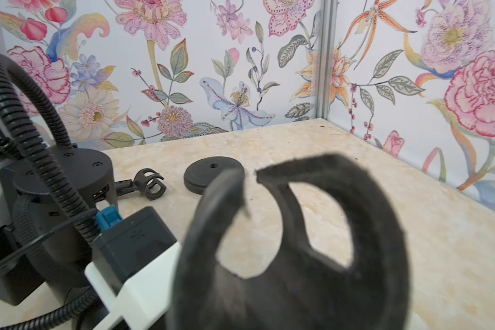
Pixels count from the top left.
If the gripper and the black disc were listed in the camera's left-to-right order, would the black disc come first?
yes
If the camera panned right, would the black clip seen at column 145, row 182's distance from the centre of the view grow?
yes
